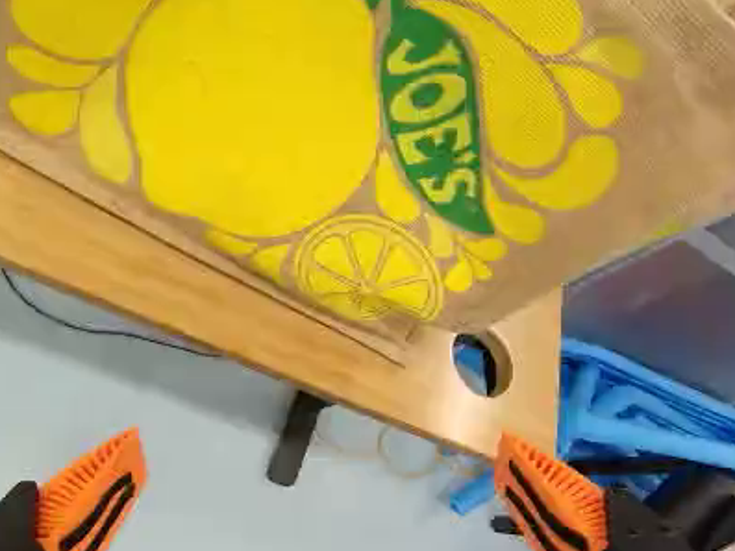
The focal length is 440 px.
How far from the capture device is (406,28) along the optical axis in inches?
11.09

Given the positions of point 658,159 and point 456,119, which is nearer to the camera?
point 658,159

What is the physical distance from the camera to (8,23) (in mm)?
280

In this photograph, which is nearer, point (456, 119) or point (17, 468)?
point (456, 119)

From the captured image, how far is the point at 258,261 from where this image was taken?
367 mm

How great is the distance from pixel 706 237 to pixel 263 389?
1.04 meters

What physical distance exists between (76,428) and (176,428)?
205 millimetres

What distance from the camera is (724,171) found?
244 mm

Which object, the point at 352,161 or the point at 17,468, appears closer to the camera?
the point at 352,161

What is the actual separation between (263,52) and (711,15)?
229 millimetres

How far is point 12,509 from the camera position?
0.360ft

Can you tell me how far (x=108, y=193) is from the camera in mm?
360

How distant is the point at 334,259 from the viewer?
35.7 cm

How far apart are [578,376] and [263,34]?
1.29 metres

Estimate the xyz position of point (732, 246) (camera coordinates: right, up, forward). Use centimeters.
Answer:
(77.3, 5.4, 103.9)

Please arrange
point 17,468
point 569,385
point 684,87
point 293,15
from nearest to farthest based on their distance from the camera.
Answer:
point 684,87, point 293,15, point 17,468, point 569,385

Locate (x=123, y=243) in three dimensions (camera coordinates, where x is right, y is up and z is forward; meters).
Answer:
(-0.202, 0.028, 0.355)

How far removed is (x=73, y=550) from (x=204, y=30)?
0.29 m

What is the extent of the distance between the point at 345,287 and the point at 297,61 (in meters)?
0.16

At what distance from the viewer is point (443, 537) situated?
1.10 meters

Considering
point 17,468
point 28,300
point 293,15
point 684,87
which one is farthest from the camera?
point 28,300

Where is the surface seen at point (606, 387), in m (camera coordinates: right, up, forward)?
(0.703, -0.335, 1.348)

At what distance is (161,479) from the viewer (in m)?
0.86
